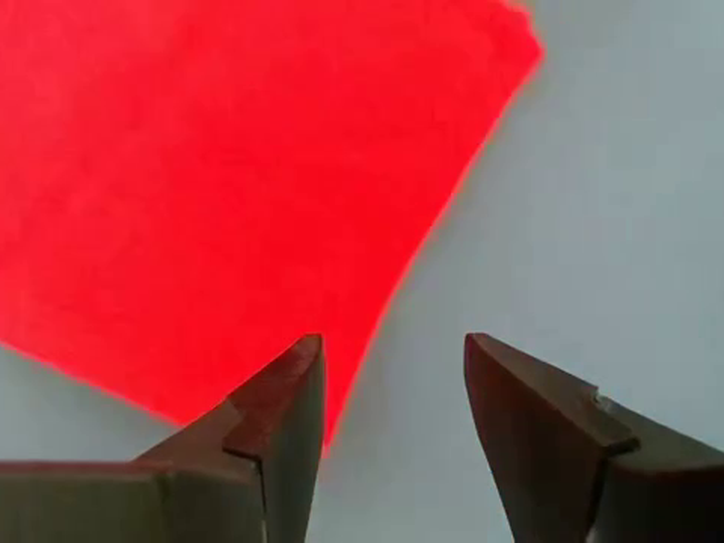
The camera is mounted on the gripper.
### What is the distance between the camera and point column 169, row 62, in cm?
16.0

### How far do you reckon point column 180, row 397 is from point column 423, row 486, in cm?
9.7

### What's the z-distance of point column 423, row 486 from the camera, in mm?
187

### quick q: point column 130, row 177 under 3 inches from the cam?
No.

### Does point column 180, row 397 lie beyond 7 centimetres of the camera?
Yes.

